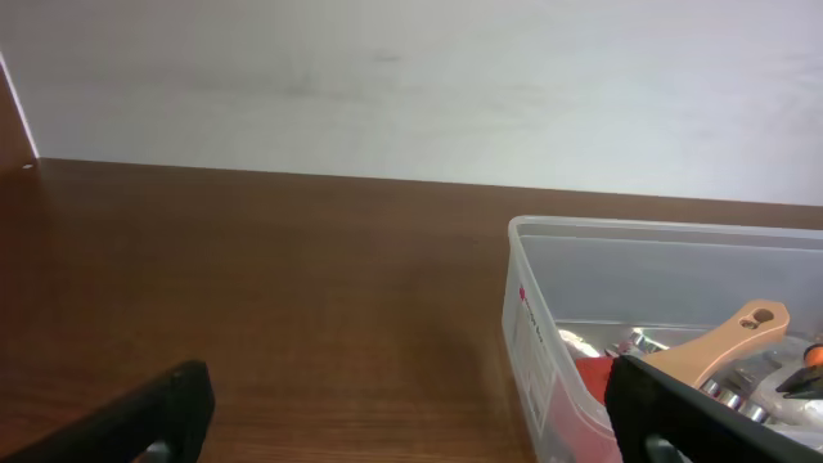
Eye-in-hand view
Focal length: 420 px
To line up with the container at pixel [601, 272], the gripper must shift right.
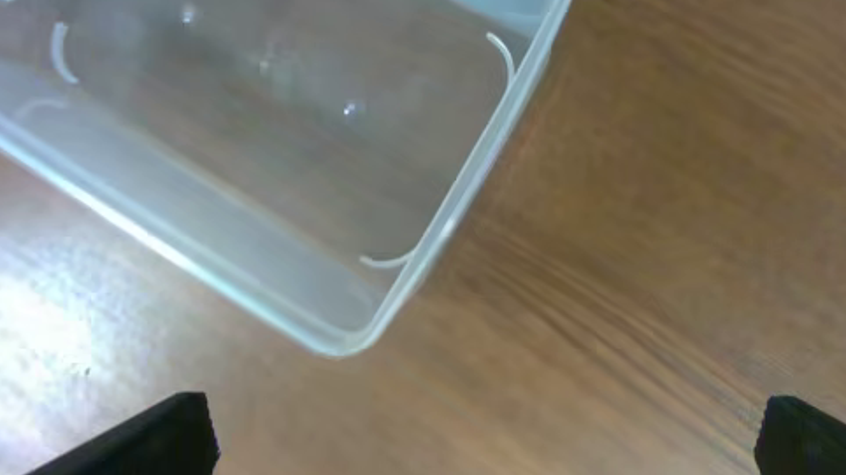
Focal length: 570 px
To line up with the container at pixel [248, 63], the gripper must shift left.
